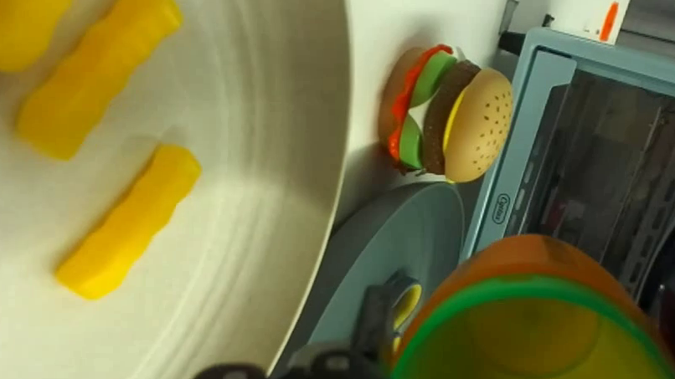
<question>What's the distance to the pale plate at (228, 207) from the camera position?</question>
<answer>23.8 cm</answer>
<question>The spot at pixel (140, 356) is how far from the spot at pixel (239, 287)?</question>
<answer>4.5 cm</answer>
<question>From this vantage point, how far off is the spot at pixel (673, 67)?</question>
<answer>38.3 cm</answer>
